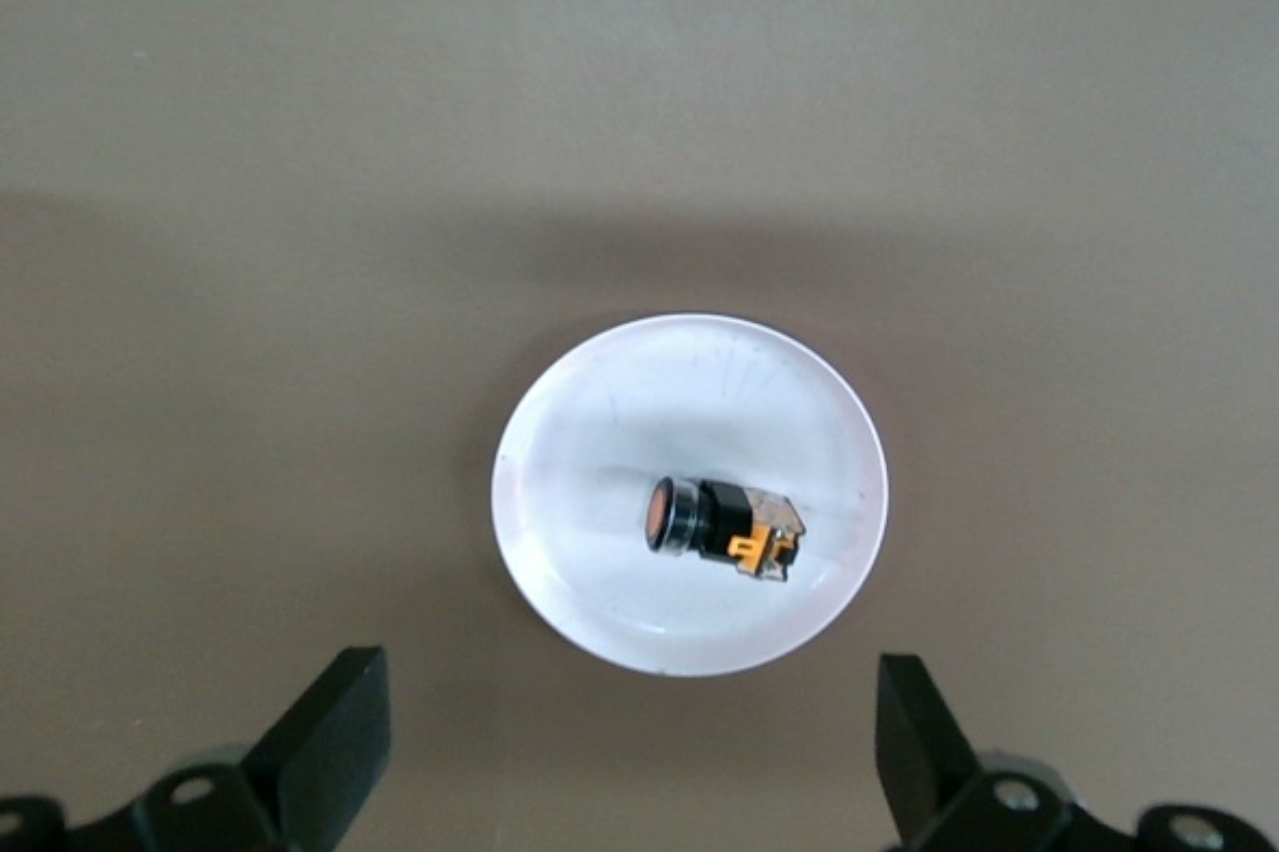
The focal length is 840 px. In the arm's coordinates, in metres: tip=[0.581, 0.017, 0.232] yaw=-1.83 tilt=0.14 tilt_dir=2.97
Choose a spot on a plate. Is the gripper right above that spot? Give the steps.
Plate: pixel (686, 393)
Spot straight below the gripper: (660, 374)
Error right in the picture ≈ 0.012 m
Error up in the picture ≈ -0.010 m
Picture right, in the arm's axes = (cos(yaw), sin(yaw)) = (cos(-1.83), sin(-1.83)) = (-0.256, -0.967)
Picture up, in the arm's axes = (-sin(yaw), cos(yaw)) = (0.967, -0.256)
Move = error right · picture right + error up · picture up = 0.012 · (-0.256, -0.967) + (-0.010) · (0.967, -0.256) = (-0.013, -0.009) m
New position = tip + move = (0.581, 0.017) + (-0.013, -0.009) = (0.568, 0.008) m
Length of the move = √((-0.013)² + (-0.009)²) = 0.016 m
Lined up (within 0.02 m)? 0.016 < 0.02, so yes
